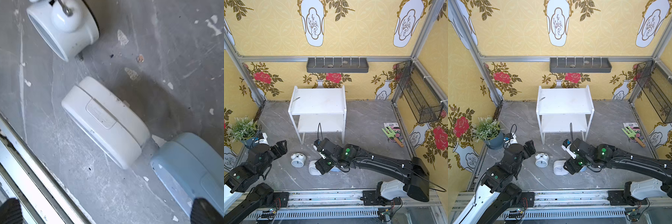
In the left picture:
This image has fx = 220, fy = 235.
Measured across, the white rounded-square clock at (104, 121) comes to 4.3cm.
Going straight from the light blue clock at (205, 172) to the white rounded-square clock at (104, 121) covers 8.9cm.
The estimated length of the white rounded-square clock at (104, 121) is 8.7cm.
